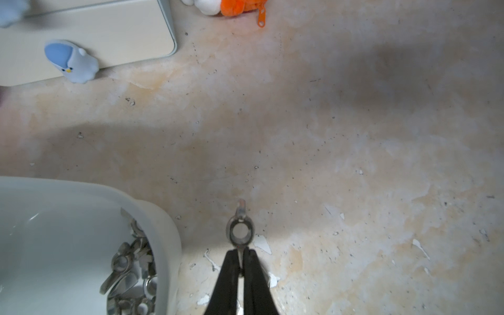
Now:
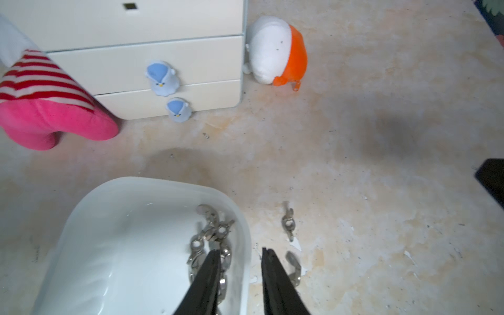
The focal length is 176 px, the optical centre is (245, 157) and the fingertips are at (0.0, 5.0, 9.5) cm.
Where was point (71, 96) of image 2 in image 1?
out of view
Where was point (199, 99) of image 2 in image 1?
[103, 42]
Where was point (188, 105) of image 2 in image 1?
[86, 54]
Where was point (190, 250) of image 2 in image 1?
[111, 271]
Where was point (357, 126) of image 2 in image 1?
[350, 72]
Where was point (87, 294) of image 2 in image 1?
out of view
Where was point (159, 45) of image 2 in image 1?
out of view
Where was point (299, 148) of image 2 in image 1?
[268, 109]
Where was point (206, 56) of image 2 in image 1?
out of view
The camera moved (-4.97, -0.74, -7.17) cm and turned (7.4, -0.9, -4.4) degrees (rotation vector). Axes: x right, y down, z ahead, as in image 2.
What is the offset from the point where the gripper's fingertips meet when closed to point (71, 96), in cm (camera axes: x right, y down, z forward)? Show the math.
Match in image 1: out of view, so can't triangulate
Depth by eye ≈ 19.0 cm
Right of the camera ≈ -18.8 cm
Down from the camera ≈ -6.2 cm
Offset = (right, down, depth) - fingertips = (-18.8, -6.2, 19.0) - (0.0, 5.0, 9.5) = (-18.8, -11.2, 9.5) cm
Would the fingertips close on that exact spot? no
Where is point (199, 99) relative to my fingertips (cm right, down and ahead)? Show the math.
Match in image 1: (103, 42)
Lens distortion: small
Without the rotation = (103, 42) rotated by (-7.4, 0.9, 4.4) degrees = (125, 64)
Disparity in x = 125 - 199 = -74 px
Pixels from centre = 125 - 245 = -120 px
Depth = (focal length × move right - pixels from centre × move ahead) / disparity = (176 × (-4.97) - (-120) × (-7.17)) / (-74) = (-874.72 - 860.4) / (-74) = -1735.12 / (-74) = 23.4 cm
Right of the camera ≈ -6.2 cm
Down from the camera ≈ -7.4 cm
Offset = (right, down, depth) - fingertips = (-6.2, -7.4, 23.4) - (0.0, 5.0, 9.5) = (-6.2, -12.4, 13.9) cm
Would the fingertips close on that exact spot? no
